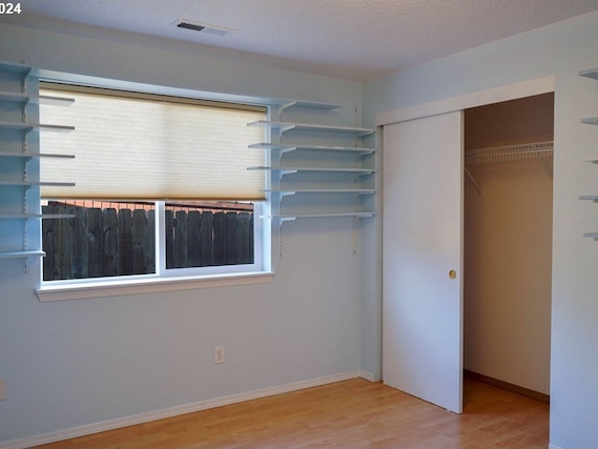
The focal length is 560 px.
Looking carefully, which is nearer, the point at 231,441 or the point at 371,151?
the point at 231,441

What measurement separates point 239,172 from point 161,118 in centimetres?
67

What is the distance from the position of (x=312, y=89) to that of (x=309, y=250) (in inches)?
49.4

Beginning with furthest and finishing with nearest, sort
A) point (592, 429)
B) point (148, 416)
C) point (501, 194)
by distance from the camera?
point (501, 194)
point (148, 416)
point (592, 429)

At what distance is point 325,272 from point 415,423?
4.42 ft

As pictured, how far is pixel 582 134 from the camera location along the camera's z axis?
2.96m

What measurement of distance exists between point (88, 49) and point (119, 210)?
1.03m

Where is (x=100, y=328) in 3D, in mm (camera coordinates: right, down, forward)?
(-1247, 654, 3511)

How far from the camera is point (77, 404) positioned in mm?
3435

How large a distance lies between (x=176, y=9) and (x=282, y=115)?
1.41 meters

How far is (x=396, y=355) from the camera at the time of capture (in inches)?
170

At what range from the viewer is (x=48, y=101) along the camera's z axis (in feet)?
10.6

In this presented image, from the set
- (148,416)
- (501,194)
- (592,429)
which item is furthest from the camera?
(501,194)

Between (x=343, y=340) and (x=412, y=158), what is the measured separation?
5.18 ft

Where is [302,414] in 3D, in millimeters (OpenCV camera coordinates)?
(22, 1299, 3795)

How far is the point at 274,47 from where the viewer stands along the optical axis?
3607 millimetres

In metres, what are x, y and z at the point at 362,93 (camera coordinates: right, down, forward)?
(0.52, -1.08, 4.57)

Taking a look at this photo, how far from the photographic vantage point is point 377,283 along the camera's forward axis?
449 centimetres

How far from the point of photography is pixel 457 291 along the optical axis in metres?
3.79

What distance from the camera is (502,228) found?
4.35 meters

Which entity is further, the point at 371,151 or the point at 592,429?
the point at 371,151

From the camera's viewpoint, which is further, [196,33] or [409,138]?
[409,138]

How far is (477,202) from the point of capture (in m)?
4.57
